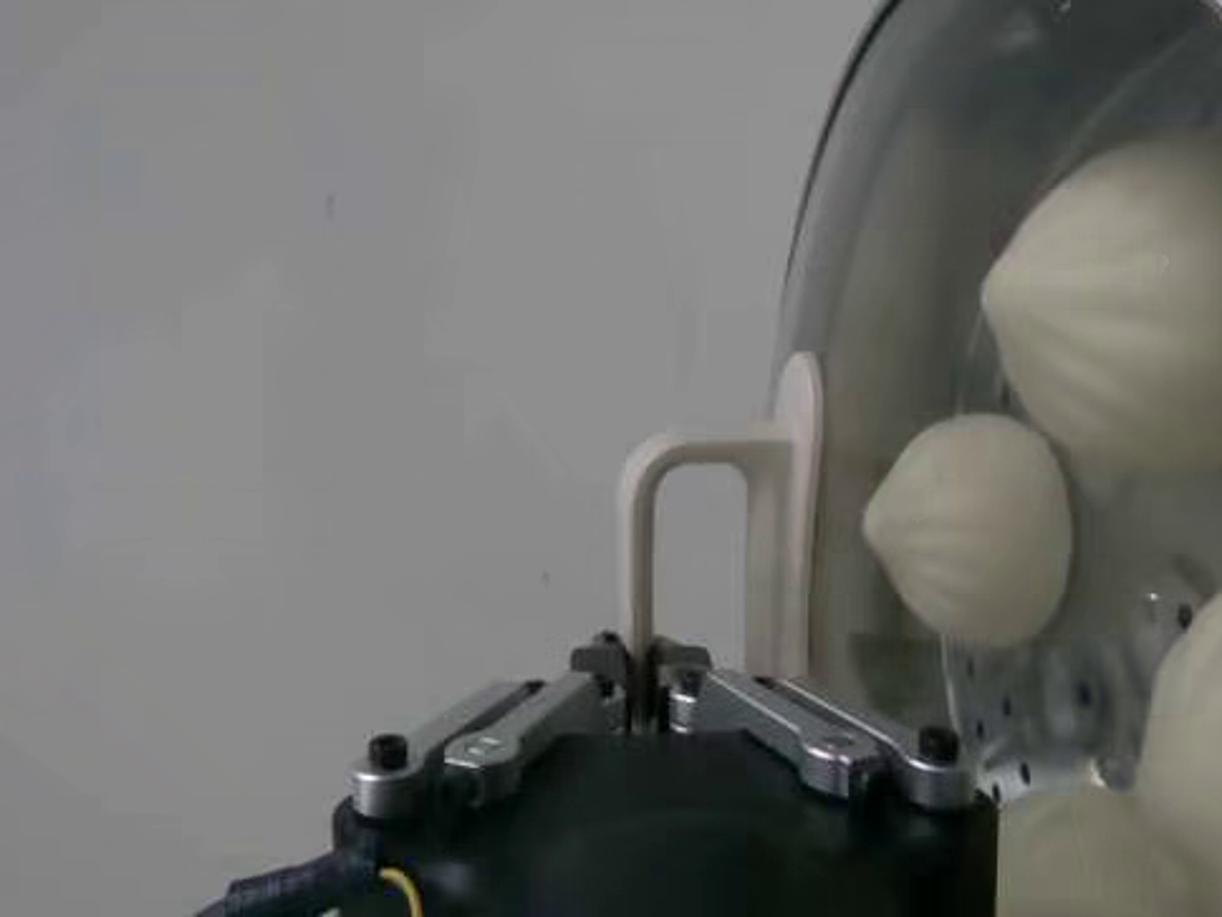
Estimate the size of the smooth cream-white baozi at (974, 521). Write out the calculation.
Real size ≈ 7.3 cm
Endpoints: (921, 432), (1039, 630)
Apparent size = √((1039 − 921)² + (630 − 432)²) = 230 px
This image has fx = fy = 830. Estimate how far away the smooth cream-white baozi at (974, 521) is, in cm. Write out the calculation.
Distance from the camera = focal length × real size / apparent size = 830 × 7.3 / 230 = 26.3 cm
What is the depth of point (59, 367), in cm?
50.3
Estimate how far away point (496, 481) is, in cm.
51.5
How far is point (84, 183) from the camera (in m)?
0.489
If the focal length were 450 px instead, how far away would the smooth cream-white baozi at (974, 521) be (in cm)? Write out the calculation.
Distance from the camera = focal length × real size / apparent size = 450 × 7.3 / 230 = 14.3 cm
